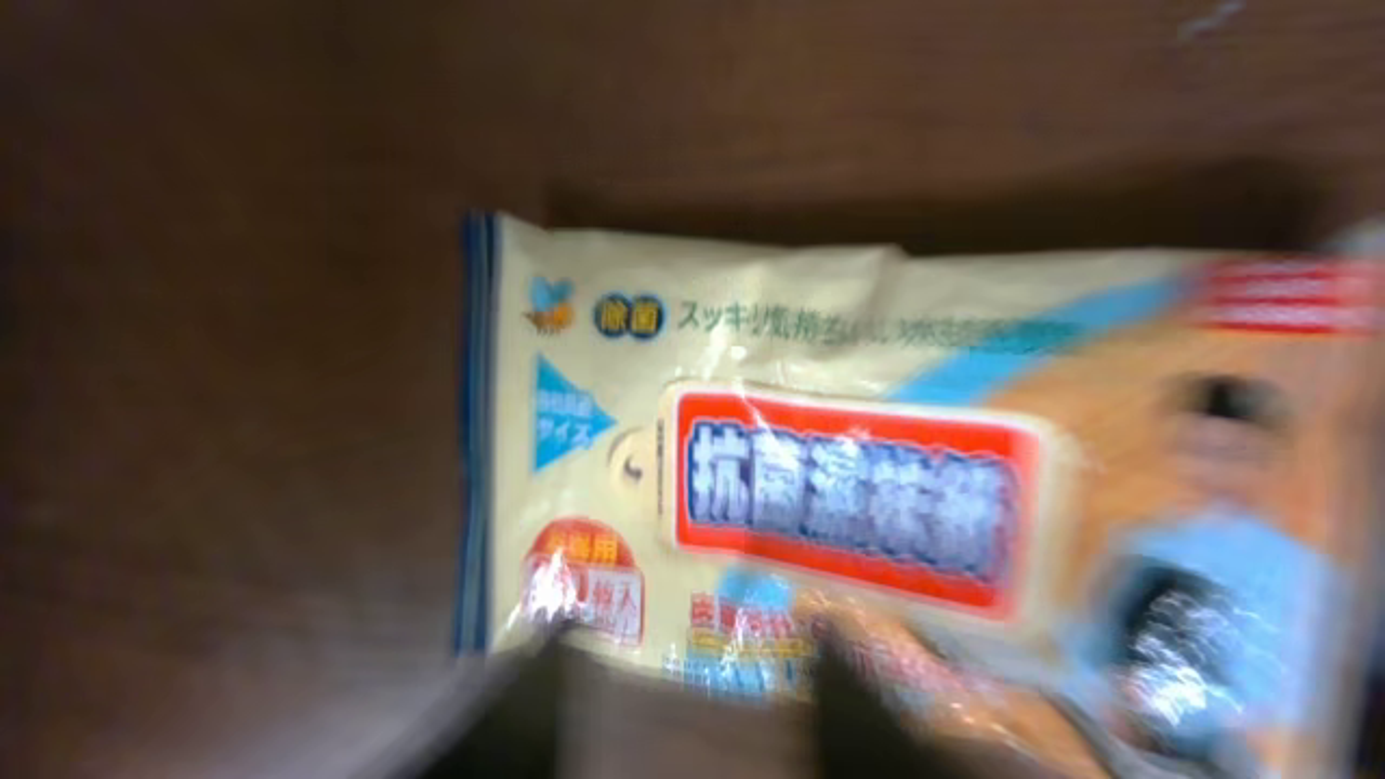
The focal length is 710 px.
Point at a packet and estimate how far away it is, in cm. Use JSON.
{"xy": [1026, 446], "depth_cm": 15.0}
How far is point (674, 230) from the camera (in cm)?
20.9
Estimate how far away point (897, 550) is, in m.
0.163
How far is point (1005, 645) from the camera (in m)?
0.155
